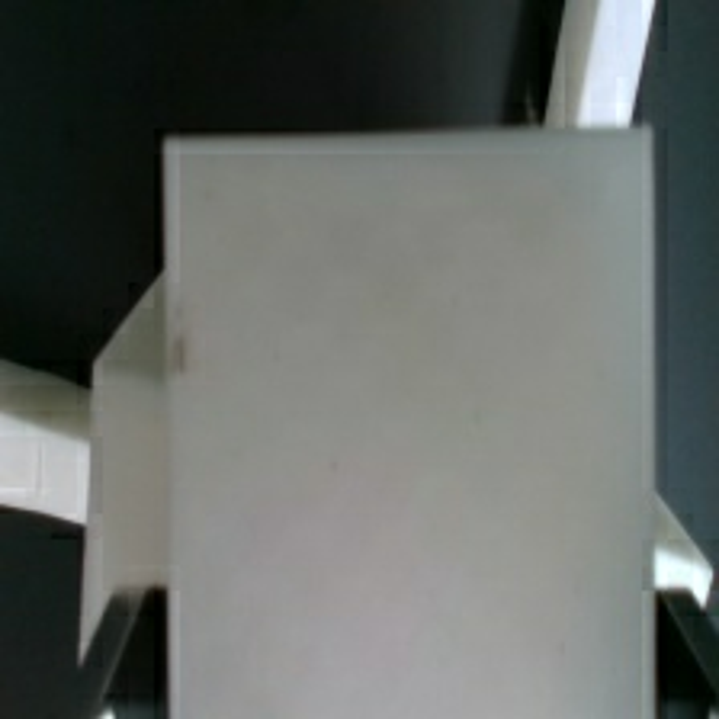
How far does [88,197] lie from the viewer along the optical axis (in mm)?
213

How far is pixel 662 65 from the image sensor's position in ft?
0.725

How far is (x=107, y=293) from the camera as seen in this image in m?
0.220

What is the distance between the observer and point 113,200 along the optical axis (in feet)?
0.701

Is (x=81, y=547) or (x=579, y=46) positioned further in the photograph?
(x=81, y=547)

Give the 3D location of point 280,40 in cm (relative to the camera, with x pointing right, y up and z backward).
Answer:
(-3.4, 7.2, -20.8)

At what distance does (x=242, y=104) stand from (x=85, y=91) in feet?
0.206

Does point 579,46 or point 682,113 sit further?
point 682,113

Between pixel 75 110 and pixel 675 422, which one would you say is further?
pixel 675 422

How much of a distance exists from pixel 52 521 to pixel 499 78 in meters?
0.229

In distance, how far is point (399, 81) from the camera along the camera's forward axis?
21.3cm

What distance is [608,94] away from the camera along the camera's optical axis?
18.9cm

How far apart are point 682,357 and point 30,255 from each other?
0.296m

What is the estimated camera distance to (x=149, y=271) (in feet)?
0.721

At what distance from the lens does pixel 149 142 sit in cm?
21.1

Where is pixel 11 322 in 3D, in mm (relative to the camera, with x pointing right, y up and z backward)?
(-152, 8, -218)

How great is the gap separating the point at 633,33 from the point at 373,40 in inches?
3.85

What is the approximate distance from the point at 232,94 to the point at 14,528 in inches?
5.95

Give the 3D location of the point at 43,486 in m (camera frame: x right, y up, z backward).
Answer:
(-0.127, -0.029, -0.200)

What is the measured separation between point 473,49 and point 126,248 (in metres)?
0.154

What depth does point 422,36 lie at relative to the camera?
0.693ft
